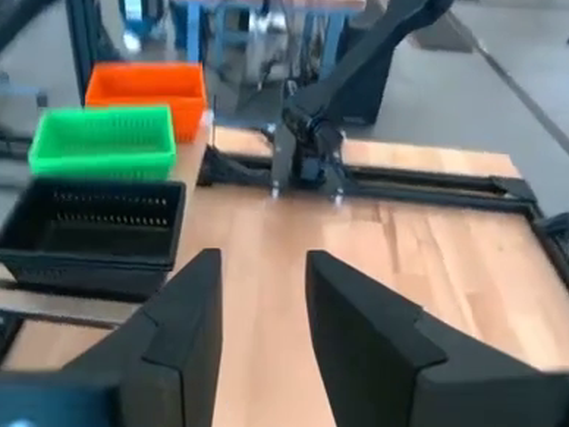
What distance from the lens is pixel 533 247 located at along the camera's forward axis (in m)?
0.79

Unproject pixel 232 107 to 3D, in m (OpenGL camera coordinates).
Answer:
(-0.306, 0.610, -2.680)

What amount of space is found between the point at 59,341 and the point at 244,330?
0.738 ft

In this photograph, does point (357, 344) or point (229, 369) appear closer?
point (357, 344)

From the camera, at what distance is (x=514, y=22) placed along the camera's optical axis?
15.669ft

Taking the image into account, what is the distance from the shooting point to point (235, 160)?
2.796 feet

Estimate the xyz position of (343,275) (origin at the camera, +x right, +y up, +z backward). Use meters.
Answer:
(0.011, -0.011, -0.091)

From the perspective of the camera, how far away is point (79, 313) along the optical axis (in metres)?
0.41

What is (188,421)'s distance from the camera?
63mm

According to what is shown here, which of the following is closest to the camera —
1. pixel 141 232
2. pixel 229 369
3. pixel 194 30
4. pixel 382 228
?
pixel 141 232

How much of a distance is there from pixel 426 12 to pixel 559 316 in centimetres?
47.0

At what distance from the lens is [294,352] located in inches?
22.88

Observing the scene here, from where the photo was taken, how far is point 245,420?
507 mm

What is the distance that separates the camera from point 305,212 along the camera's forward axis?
79.3cm

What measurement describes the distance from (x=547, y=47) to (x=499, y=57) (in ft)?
2.01

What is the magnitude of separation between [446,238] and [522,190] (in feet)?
0.66

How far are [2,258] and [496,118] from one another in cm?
326.4

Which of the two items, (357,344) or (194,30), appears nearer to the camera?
(357,344)

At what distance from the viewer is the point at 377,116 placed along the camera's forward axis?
2995 mm

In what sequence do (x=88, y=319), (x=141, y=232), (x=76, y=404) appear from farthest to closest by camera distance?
(x=141, y=232)
(x=88, y=319)
(x=76, y=404)

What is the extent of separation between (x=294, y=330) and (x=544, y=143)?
2857mm

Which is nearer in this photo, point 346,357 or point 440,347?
point 440,347

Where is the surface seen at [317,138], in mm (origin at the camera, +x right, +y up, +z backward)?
(50, 121, -765)
